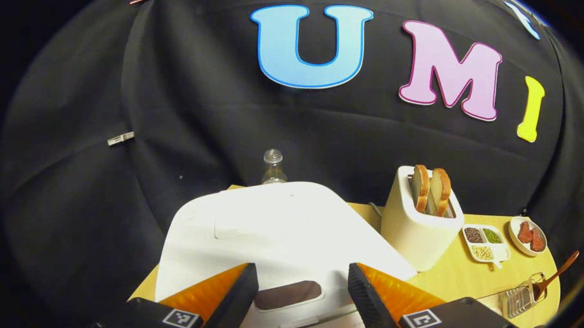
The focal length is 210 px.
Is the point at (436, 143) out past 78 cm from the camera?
No
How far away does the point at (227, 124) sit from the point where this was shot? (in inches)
Around 24.2 in
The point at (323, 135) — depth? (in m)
Around 0.577 m
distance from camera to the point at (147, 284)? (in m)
Around 0.285 m
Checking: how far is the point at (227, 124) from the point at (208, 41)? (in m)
Around 0.323 m
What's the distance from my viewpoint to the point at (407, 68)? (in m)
Around 0.443 m
